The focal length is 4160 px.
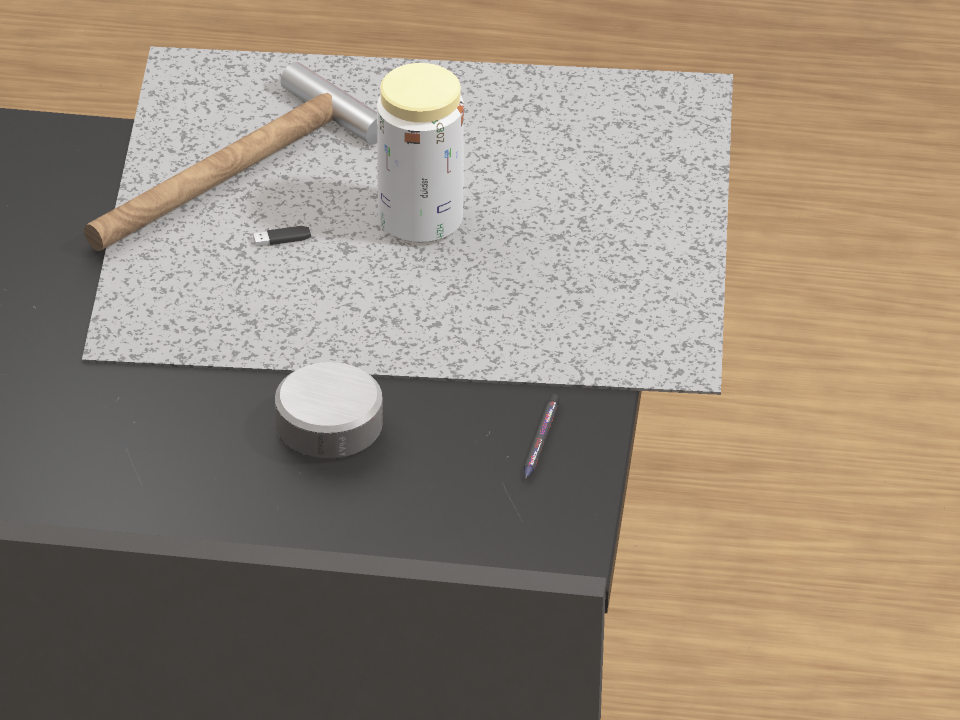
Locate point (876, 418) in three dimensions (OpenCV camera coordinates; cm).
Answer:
(42.6, 6.3, 446.4)

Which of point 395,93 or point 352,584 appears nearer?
point 352,584

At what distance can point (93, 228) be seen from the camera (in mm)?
3458

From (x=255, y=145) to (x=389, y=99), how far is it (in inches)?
7.49

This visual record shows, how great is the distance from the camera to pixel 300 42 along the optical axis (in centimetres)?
497.7

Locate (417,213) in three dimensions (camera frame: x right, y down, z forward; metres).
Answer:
(-0.052, -0.122, 3.457)

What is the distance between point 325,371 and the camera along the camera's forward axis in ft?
10.852

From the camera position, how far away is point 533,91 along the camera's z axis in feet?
11.967

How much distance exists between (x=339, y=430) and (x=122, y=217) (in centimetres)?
33.2

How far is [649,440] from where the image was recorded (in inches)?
174.57

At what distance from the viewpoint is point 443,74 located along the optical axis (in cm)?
342.7

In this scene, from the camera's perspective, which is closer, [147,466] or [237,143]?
[147,466]

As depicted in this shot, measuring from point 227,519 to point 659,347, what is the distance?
400 millimetres

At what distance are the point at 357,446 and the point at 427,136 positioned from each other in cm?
28.7

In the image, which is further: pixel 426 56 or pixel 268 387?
pixel 426 56

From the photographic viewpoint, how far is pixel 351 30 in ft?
16.394

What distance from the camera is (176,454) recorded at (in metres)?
3.283
